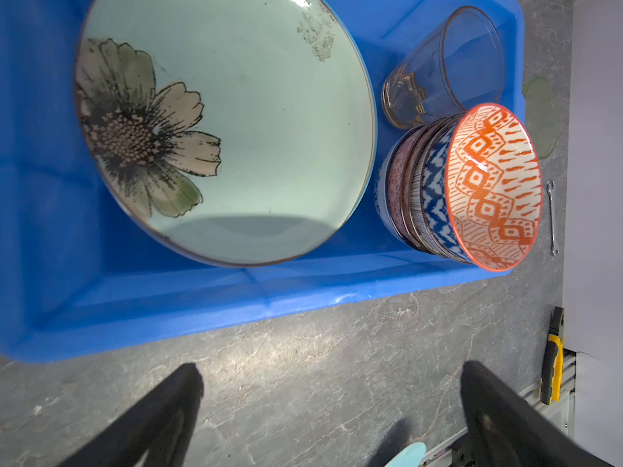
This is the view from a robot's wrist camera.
<question>Compute the depth of the surface at (182, 376) in camera coordinates. Reply in plain English.</question>
<answer>The distance from the camera to the surface at (182, 376) is 8.9 centimeters.</answer>
<question>Order the surface at (59, 51) and the surface at (284, 443) by distance to the camera: which is closest? Reply in plain English.</question>
<answer>Of the surface at (284, 443) and the surface at (59, 51), the one nearer the lens is the surface at (59, 51).</answer>
<question>Say which is nearer to the lens: the surface at (68, 170) or the surface at (560, 393). Reply in plain English.</question>
<answer>Comparing the surface at (68, 170) and the surface at (560, 393), the smaller distance from the camera belongs to the surface at (68, 170).</answer>
<question>Can you tell how far the surface at (490, 32) is from the camera? Reply in plain English.</question>
<answer>The depth of the surface at (490, 32) is 25.1 centimeters.</answer>
<question>I want to know how far the surface at (44, 254) is from the surface at (68, 170). Reply in plain English.</question>
<answer>The distance separating the surface at (44, 254) and the surface at (68, 170) is roughly 4.8 centimeters.</answer>
<question>i need the depth for the surface at (44, 254)
Reply in plain English.</question>
<answer>The surface at (44, 254) has a depth from the camera of 12.2 centimeters.</answer>
